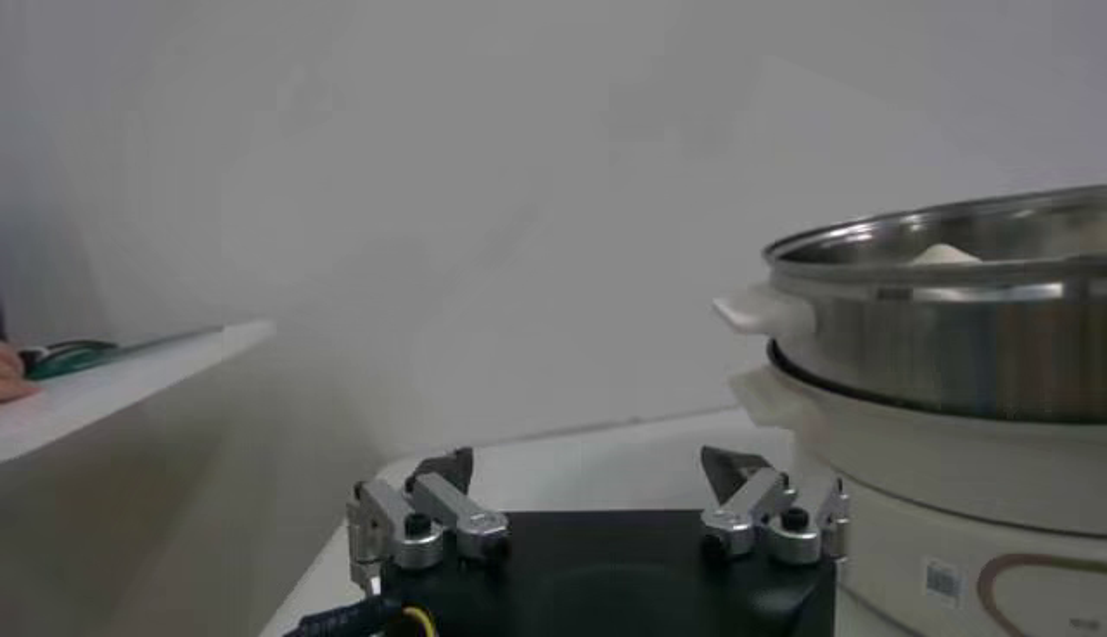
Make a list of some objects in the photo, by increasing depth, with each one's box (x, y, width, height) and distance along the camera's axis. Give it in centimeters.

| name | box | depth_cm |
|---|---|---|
| stainless steel steamer pot | [716, 185, 391, 239] | 24.4 |
| white electric cooker | [716, 185, 391, 452] | 26.3 |
| white food piece | [910, 242, 71, 23] | 40.6 |

